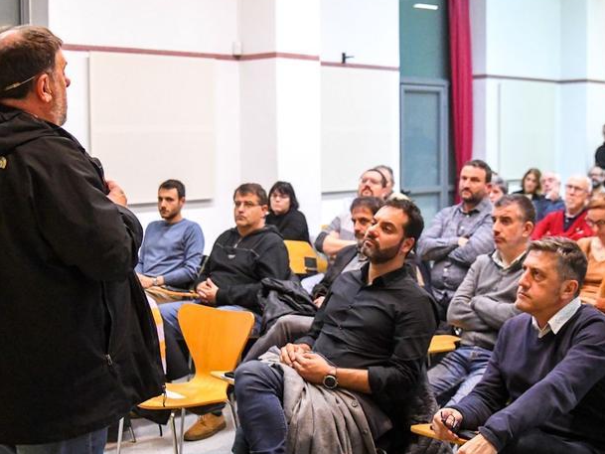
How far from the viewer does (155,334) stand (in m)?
2.52

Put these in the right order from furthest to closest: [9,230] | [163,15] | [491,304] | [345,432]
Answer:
[163,15], [491,304], [345,432], [9,230]

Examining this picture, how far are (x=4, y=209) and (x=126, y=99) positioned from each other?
6.09m

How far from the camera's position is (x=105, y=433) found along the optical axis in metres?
2.47

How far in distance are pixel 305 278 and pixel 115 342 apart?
418 cm

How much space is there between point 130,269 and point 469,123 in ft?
30.9

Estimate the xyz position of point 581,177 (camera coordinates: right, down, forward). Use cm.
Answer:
(194, -35, 683)

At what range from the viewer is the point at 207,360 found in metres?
4.57

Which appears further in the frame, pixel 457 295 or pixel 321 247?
pixel 321 247

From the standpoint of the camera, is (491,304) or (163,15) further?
(163,15)

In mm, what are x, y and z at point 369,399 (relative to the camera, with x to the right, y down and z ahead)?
(231, 601, 3470)

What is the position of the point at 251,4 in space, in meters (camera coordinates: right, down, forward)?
(-0.43, -1.93, 8.85)

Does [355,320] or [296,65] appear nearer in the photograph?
[355,320]

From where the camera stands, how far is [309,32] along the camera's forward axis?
8891 millimetres

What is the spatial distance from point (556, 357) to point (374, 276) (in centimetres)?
85

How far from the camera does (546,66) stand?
40.4 feet

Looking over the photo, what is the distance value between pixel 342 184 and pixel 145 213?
7.12 feet

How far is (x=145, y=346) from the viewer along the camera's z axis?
8.10ft

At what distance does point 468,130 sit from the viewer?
11414 millimetres

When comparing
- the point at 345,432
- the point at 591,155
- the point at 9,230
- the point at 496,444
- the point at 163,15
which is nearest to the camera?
the point at 9,230

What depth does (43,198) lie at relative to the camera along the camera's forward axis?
2.22 meters

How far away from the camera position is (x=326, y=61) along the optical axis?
9.56 metres

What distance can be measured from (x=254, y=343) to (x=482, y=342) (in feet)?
4.14
